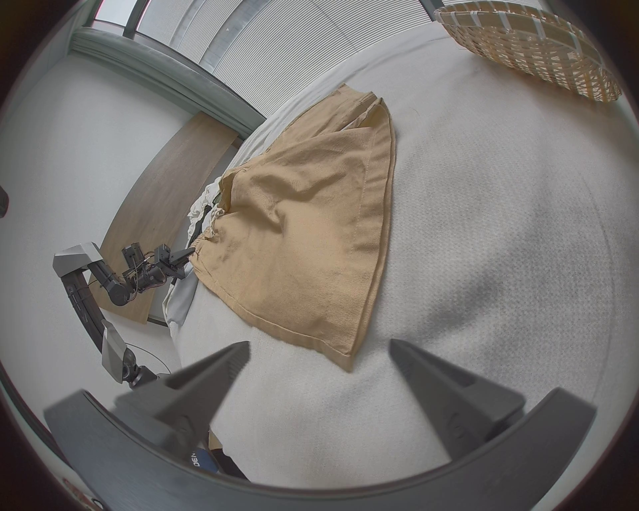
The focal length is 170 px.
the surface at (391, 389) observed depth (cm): 7
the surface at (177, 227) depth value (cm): 83
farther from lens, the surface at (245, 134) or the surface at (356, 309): surface at (245, 134)
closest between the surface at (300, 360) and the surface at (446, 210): surface at (446, 210)
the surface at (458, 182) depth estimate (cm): 8
